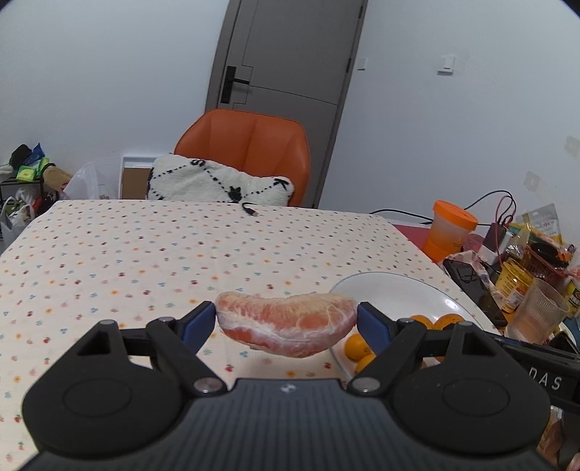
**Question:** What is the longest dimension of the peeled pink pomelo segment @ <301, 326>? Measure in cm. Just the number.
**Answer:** 6.9

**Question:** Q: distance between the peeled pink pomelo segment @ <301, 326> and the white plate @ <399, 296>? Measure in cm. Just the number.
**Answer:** 22.8

